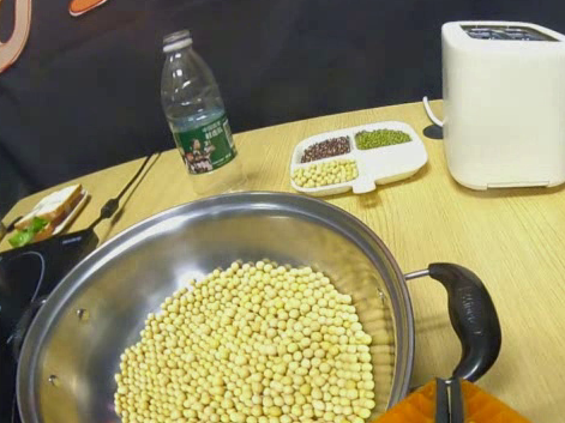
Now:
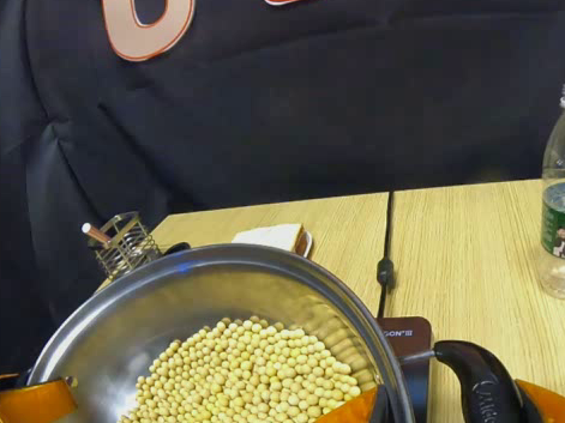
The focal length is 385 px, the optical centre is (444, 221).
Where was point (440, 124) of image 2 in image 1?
hidden
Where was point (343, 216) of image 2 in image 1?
[117, 178]
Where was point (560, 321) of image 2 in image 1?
hidden
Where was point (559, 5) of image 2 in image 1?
out of view
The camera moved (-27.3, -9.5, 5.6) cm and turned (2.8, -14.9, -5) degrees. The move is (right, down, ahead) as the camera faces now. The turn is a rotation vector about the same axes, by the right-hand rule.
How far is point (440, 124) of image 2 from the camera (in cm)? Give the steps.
Same point in image 1: hidden, so can't triangulate
Estimated depth ≈ 63.5 cm
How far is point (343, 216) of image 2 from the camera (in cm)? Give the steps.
Same point in image 1: (117, 178)
Lens distortion: too large to triangulate
Estimated depth ≈ 57.9 cm
